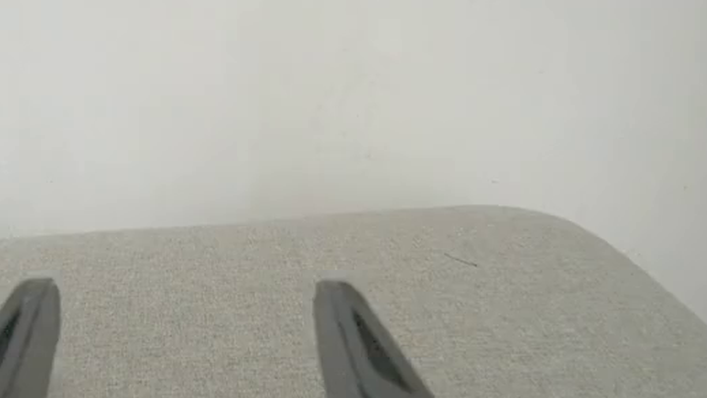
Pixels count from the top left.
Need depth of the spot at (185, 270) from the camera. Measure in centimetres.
Roughly 40.5 centimetres.
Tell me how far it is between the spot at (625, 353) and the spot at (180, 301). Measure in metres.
approx 0.234 metres
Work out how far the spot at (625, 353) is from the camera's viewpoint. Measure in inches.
15.1 inches from the camera.
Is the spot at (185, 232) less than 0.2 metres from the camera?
No
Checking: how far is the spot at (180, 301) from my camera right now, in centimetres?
I'd estimate 37.0 centimetres.
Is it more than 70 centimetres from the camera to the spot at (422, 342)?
No
